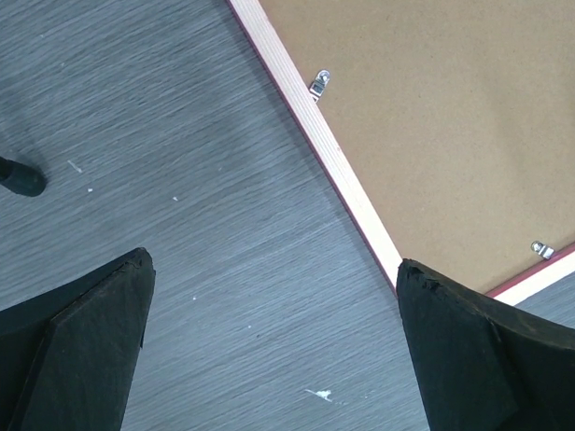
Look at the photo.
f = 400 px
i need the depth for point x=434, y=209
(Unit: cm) 28cm
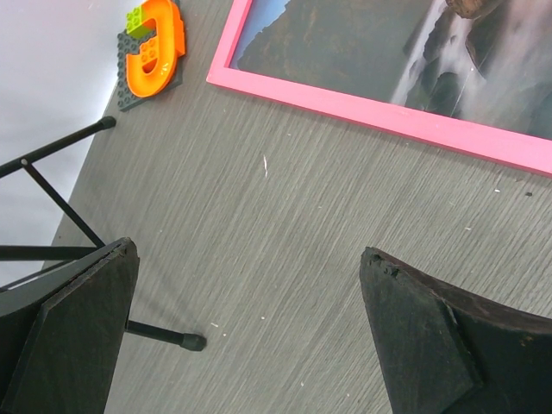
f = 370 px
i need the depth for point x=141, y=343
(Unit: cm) 48cm
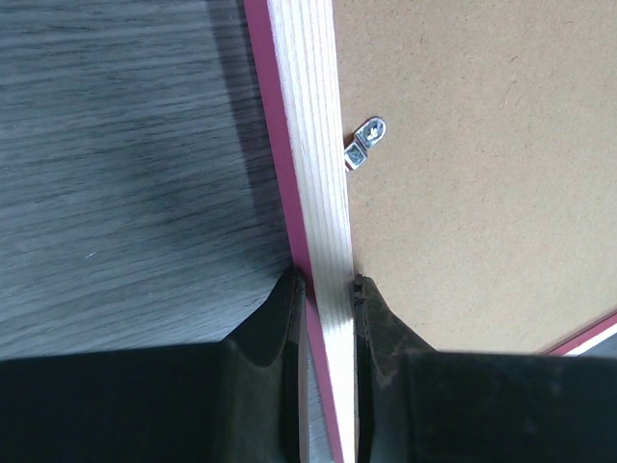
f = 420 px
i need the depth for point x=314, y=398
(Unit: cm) 20cm
